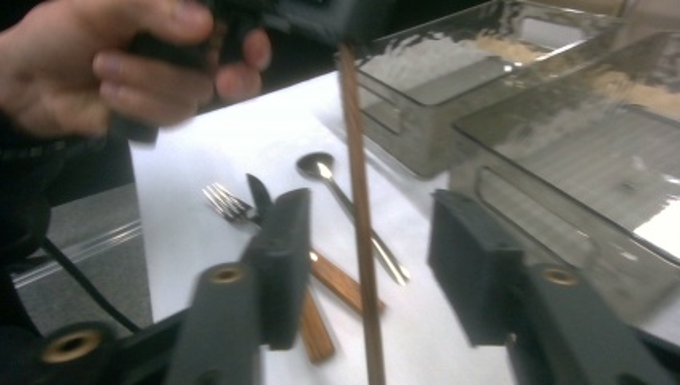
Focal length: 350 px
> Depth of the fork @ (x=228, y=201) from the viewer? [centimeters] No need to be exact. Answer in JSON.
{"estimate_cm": 32}
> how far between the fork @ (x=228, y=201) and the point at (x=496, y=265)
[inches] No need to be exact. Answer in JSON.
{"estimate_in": 11}
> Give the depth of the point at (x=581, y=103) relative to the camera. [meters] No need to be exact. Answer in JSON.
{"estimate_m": 0.32}
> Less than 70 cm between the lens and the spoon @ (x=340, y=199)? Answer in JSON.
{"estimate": true}
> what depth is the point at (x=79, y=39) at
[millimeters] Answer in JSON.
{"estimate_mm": 169}
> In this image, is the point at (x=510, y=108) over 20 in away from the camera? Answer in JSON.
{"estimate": false}
